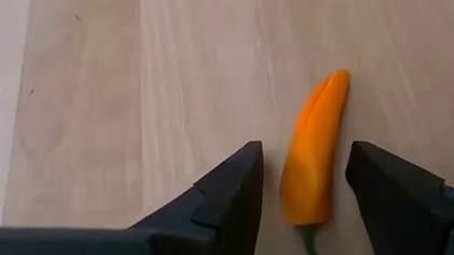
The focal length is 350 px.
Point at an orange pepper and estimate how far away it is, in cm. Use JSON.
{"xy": [316, 154], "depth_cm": 9.7}
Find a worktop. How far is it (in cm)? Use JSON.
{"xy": [147, 66], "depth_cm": 11.8}
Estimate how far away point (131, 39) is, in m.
0.123
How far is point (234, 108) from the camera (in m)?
0.110
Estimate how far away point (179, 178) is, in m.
0.103
